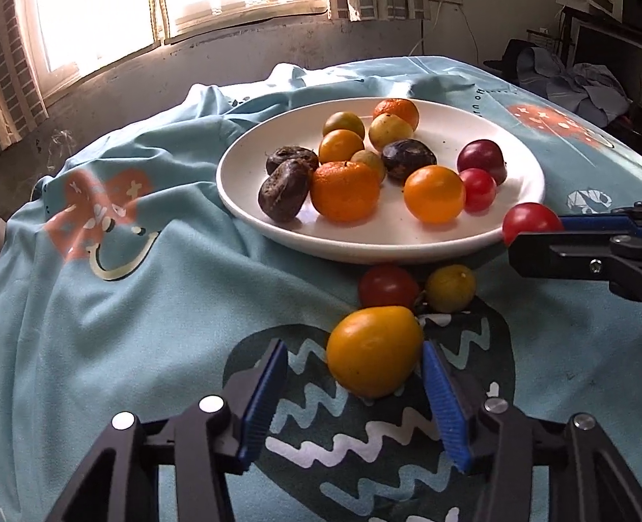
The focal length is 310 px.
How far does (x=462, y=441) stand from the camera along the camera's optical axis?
65mm

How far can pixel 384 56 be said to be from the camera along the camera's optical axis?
3.178ft

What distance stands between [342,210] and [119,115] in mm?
1045

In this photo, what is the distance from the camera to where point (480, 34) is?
3.050 ft

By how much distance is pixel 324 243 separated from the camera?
0.479 feet

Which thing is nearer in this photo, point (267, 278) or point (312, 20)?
point (267, 278)

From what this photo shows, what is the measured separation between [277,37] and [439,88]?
75.0 cm

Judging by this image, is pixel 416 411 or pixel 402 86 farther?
pixel 402 86

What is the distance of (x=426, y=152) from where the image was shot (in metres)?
0.223

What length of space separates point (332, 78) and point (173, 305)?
0.457 m

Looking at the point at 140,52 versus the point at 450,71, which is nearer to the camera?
the point at 450,71

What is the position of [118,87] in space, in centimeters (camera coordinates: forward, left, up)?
(74.8, 68.1, 56.1)

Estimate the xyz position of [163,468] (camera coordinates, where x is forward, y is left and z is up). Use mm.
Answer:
(110, 78, -97)

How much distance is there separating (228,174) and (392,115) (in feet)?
0.487

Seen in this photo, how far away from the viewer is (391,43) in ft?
3.068

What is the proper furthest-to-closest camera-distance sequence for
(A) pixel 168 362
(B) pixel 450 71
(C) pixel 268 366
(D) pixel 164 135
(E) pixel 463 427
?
(B) pixel 450 71, (D) pixel 164 135, (A) pixel 168 362, (C) pixel 268 366, (E) pixel 463 427

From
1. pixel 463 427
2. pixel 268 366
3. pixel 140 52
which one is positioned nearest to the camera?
pixel 463 427

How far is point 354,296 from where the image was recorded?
0.516 ft

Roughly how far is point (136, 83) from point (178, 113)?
57.0cm

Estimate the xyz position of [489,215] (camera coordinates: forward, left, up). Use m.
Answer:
(0.193, -0.116, 0.032)

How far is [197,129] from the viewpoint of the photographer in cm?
30.5

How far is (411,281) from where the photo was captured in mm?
146

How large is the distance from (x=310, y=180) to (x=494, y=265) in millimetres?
122
